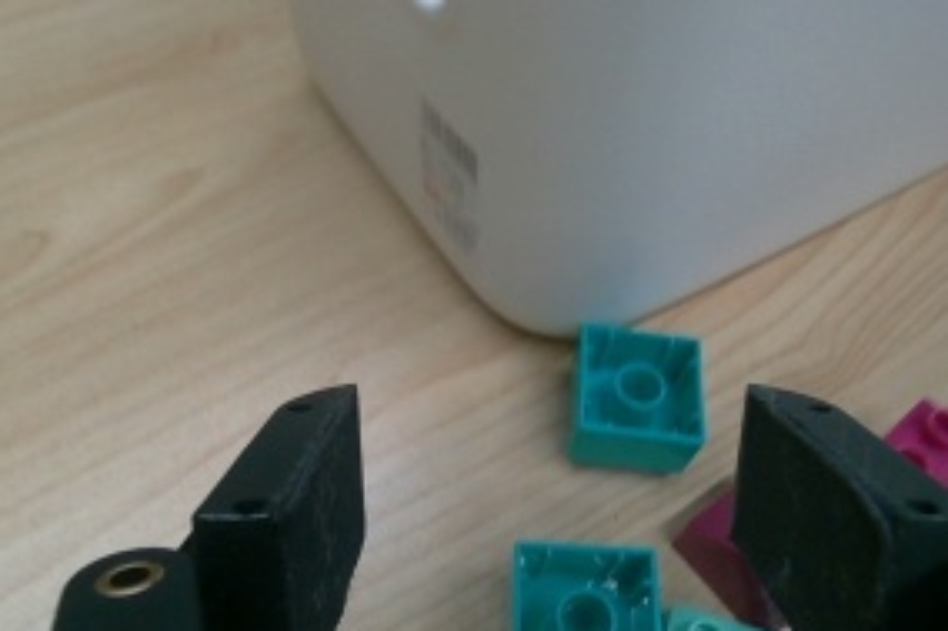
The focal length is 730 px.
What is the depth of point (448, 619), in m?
0.173
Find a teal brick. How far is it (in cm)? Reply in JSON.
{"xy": [582, 615], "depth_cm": 15.8}
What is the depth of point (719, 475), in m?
0.198
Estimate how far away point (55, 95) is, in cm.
25.1
